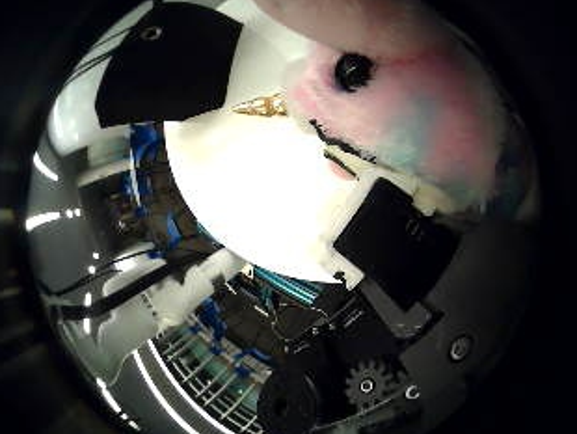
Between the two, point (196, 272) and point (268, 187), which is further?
point (196, 272)

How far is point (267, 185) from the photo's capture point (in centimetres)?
26.6

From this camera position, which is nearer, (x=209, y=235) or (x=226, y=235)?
(x=226, y=235)

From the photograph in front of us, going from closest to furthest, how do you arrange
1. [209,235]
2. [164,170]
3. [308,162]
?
[308,162] < [209,235] < [164,170]

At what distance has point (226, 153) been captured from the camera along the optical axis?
0.290m

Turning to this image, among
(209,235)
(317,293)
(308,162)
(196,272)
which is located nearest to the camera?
(308,162)

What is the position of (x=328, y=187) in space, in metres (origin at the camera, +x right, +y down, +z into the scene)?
(0.063, -0.047, 0.212)

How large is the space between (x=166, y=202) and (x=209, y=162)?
3.530m

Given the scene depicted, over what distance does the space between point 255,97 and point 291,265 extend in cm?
35.6

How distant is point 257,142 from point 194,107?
7.55 inches

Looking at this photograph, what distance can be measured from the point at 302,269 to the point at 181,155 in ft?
1.770

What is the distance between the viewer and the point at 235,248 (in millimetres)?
388

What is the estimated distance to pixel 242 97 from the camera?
22.2 cm

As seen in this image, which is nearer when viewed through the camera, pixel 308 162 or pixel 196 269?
pixel 308 162

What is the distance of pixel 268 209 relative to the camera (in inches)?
11.09

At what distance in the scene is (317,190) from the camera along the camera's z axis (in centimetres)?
22.2

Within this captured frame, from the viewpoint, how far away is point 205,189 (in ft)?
1.211

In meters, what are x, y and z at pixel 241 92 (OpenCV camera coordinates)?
(-0.098, -0.263, 0.218)

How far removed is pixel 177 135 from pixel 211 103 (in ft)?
0.940

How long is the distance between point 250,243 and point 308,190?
8.10 inches

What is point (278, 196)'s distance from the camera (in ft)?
0.859

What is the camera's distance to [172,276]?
0.913ft

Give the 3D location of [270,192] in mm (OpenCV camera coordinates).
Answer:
(-34, -47, 267)
